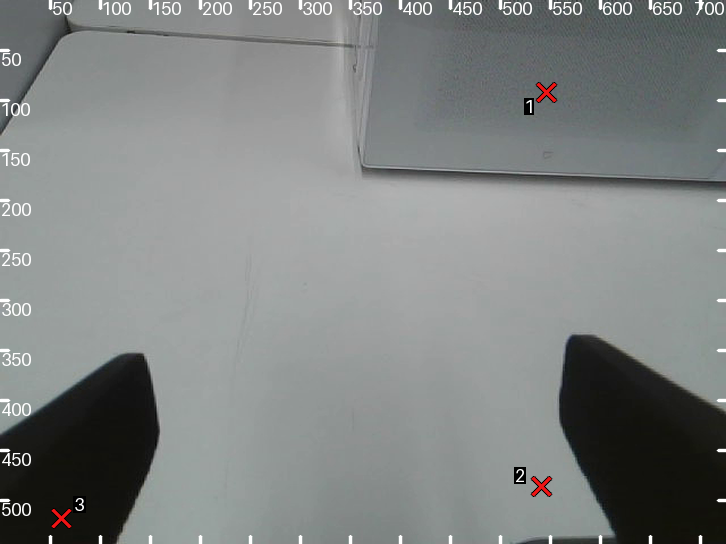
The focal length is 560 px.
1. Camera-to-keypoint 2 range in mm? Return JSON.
{"value_mm": 356}
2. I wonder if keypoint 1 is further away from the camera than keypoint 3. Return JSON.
{"value": true}
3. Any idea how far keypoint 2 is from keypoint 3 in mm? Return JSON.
{"value_mm": 333}
